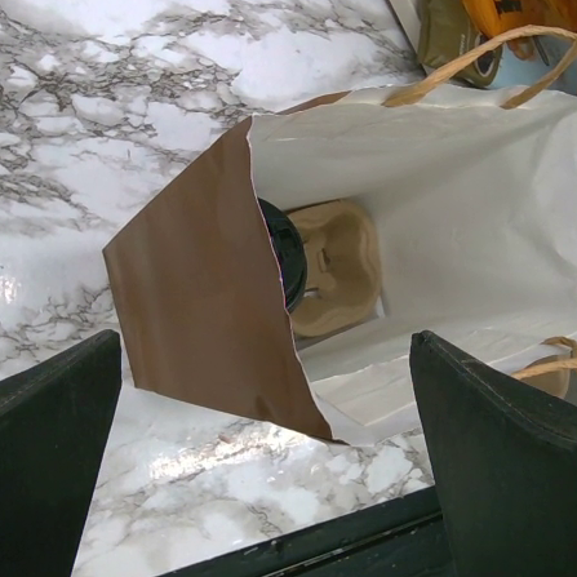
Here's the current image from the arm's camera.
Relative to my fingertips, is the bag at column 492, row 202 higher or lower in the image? higher
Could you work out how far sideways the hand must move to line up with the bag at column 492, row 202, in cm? 14.1 to the right
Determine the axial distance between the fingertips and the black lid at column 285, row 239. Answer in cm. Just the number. 13.1
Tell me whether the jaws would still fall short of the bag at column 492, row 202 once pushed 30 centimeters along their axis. nope
